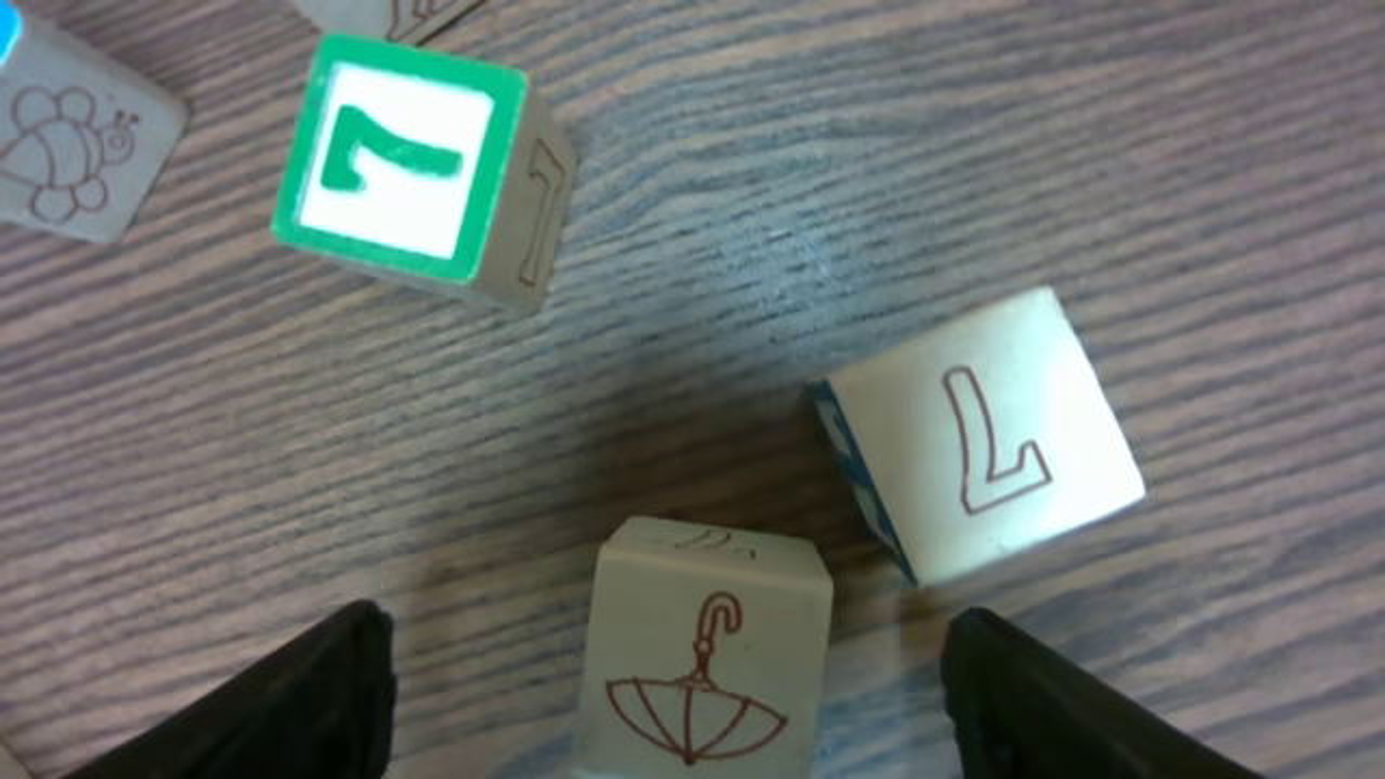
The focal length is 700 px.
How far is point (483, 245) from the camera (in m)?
0.090
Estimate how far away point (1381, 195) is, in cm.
11.1
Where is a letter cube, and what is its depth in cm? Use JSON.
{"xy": [425, 191], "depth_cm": 9.1}
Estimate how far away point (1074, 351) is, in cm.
8.3
